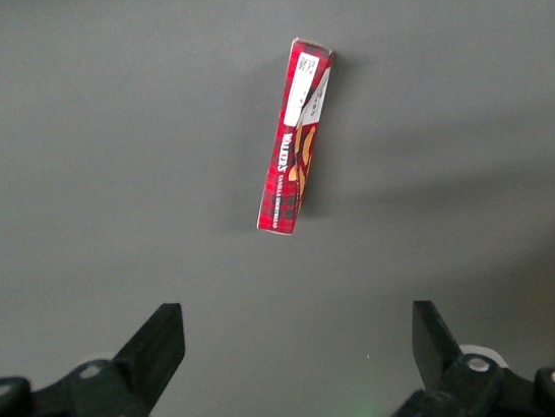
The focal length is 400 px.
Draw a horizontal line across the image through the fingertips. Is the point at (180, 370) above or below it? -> below
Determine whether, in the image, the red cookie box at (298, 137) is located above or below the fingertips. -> above
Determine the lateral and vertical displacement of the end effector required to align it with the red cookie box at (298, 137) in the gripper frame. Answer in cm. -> 1.6 cm left, then 5.0 cm up
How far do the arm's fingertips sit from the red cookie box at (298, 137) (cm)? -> 30.5 cm
